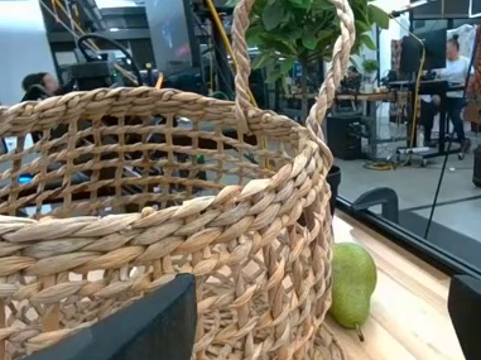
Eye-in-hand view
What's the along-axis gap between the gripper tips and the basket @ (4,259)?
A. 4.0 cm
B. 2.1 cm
A
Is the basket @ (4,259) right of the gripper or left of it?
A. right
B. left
B
